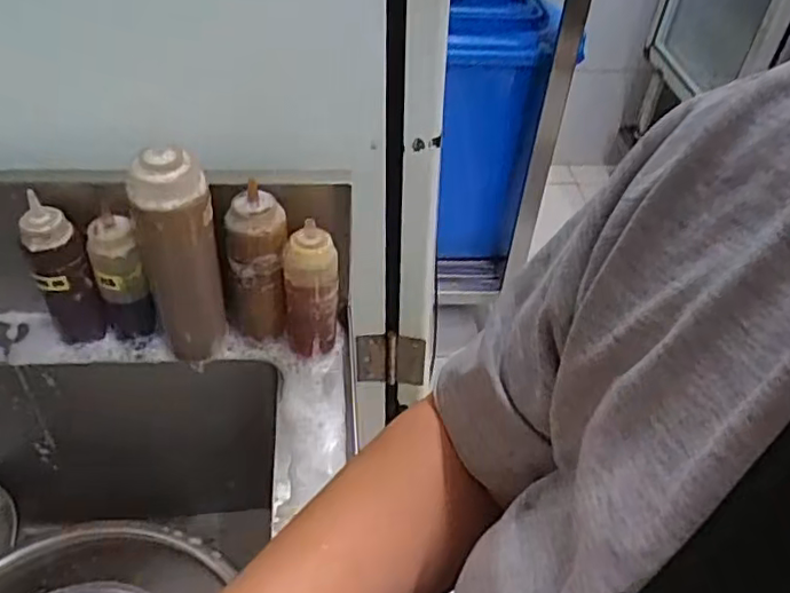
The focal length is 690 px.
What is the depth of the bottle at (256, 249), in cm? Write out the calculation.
Edge pixels: (256, 181), (256, 339)
True span ~ 14.9 cm
Span in the image = 339 - 181 = 158 px
Depth = focal length * true span / span in the image = 690 * 14.9 / 158 = 65.1 cm
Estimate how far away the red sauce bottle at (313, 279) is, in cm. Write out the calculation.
Edge pixels: (310, 218), (310, 356)
True span ~ 13.2 cm
Span in the image = 356 - 218 = 138 px
Depth = focal length * true span / span in the image = 690 * 13.2 / 138 = 66.0 cm
